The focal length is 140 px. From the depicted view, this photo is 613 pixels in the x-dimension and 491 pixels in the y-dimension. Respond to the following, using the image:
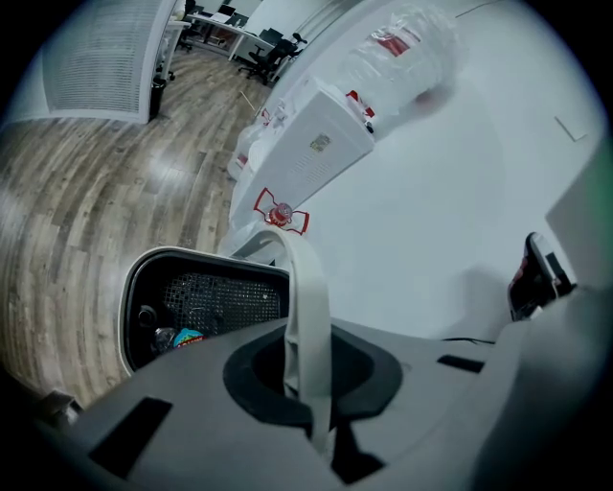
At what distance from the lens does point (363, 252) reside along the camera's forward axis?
440mm

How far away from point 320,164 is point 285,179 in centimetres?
15.2

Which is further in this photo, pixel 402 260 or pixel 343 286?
pixel 343 286

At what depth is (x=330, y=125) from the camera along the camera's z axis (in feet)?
1.169

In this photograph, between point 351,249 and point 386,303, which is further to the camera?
point 351,249

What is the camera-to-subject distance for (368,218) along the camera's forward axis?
440mm

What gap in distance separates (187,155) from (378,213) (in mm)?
1254

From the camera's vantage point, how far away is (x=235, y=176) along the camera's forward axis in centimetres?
93.4

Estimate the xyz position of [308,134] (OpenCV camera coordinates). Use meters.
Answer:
(0.010, -0.343, 0.384)

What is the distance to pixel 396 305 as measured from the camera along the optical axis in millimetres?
338

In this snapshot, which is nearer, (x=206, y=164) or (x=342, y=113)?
(x=342, y=113)

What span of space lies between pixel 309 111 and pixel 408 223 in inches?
16.12

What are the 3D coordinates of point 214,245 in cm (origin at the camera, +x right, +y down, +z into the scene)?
(-53.4, -0.4, 76.5)

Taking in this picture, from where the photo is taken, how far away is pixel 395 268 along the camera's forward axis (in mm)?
358

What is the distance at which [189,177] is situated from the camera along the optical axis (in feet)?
2.468

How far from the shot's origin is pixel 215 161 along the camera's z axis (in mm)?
913

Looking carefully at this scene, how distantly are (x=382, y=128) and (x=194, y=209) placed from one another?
40.58 inches
